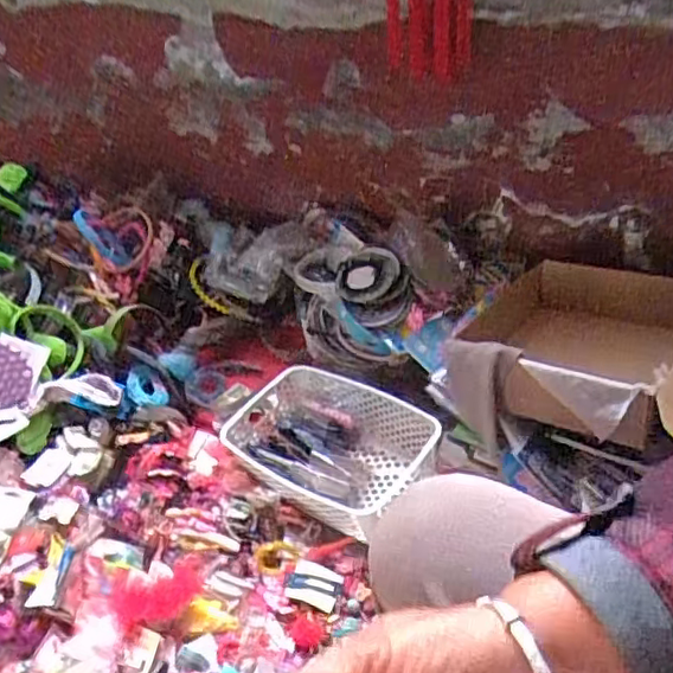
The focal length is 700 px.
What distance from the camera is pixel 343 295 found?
1.099 metres

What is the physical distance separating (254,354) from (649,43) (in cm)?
83.5

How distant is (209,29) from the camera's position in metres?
1.362

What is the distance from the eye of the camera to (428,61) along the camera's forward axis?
4.323 ft

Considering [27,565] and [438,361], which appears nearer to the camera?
[27,565]

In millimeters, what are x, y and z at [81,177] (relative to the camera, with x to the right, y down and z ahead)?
(-643, -400, 1799)

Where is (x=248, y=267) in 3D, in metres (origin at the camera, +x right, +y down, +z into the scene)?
(-0.162, -0.127, 1.293)

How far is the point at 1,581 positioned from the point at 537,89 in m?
1.089

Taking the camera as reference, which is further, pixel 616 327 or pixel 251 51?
pixel 251 51

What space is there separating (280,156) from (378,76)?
0.265 metres

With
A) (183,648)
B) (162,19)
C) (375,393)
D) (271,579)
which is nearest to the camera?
(183,648)

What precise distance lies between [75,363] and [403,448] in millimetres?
546

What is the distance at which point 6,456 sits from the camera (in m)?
1.040

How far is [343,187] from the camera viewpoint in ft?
4.691

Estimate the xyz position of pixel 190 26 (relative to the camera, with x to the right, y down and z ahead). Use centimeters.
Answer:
(-27.7, -58.8, 136.1)

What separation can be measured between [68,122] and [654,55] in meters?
1.280

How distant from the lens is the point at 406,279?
3.630 feet

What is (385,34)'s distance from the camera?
131.3 cm

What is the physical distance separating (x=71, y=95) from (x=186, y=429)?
3.022 ft

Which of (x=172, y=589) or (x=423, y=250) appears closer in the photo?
(x=172, y=589)

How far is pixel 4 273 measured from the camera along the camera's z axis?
1216 millimetres

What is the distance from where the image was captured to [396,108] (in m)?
1.253

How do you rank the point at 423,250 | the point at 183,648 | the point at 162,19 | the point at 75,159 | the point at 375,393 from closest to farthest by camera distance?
1. the point at 183,648
2. the point at 375,393
3. the point at 423,250
4. the point at 162,19
5. the point at 75,159
